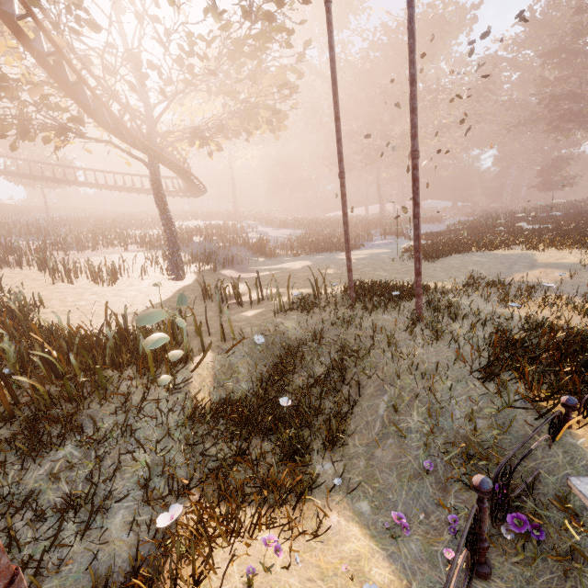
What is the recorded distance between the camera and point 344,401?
18.9 feet

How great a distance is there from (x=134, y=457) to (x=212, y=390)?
6.48ft

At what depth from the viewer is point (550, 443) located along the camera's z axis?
3.57 meters

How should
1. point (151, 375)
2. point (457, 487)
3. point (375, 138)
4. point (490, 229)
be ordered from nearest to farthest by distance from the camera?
point (457, 487) → point (151, 375) → point (490, 229) → point (375, 138)

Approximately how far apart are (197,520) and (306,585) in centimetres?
155

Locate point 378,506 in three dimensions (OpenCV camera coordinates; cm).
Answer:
(114, 287, 396)

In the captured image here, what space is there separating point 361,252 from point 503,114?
5611 cm

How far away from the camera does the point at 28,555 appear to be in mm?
3307

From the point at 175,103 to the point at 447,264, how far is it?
2064cm

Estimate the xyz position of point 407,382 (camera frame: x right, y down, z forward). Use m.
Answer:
(2.04, 1.59, 5.27)

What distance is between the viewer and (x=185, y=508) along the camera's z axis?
13.2ft

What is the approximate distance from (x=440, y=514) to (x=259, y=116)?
65.6 ft

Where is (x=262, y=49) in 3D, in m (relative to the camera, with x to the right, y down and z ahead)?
(-1.43, -11.05, 13.27)

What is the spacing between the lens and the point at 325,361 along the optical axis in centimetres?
681

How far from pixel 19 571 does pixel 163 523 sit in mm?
2025

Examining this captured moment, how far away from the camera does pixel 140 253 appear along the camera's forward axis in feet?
69.7

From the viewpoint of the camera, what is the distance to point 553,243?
1464 centimetres

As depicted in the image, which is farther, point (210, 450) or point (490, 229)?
point (490, 229)

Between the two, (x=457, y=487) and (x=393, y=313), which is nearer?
(x=457, y=487)

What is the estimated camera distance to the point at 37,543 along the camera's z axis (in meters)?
3.60

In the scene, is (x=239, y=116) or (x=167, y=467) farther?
(x=239, y=116)

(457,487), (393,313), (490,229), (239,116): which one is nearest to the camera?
(457,487)

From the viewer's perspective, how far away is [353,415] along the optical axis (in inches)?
212
